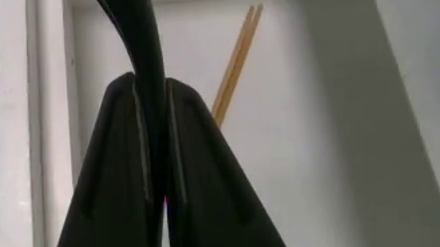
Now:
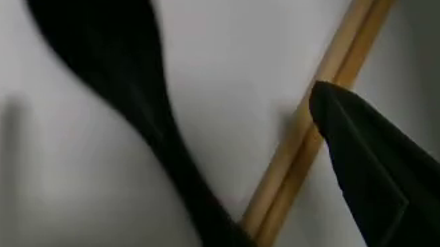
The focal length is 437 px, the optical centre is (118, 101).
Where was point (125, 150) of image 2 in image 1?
[211, 105]
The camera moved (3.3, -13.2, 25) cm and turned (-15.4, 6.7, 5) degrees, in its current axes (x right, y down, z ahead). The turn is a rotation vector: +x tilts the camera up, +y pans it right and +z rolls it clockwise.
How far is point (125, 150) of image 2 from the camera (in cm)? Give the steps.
Same point in image 1: (211, 105)
Lens distortion: small
Corrected for the turn = (211, 105) rotated by (15.4, -6.7, -5) degrees = (156, -20)
Disparity in y = -20 − 150 = -170 px
Pixels from centre = -20 − 101 = -121 px
Depth = (focal length × move down − pixels from centre × move ahead) / disparity = (437 × (-13.2) − (-121) × 25) / (-170) = (-5768.4 − (-3025)) / (-170) = -2743.4 / (-170) = 16.1 cm
